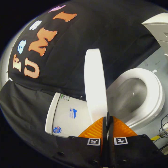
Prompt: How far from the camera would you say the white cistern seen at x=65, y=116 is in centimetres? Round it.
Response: 45cm

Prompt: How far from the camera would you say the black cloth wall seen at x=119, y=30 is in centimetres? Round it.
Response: 60cm

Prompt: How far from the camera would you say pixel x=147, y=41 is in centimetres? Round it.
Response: 60cm

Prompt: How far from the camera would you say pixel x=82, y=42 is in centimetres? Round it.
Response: 77cm

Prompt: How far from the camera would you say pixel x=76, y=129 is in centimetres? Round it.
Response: 39cm

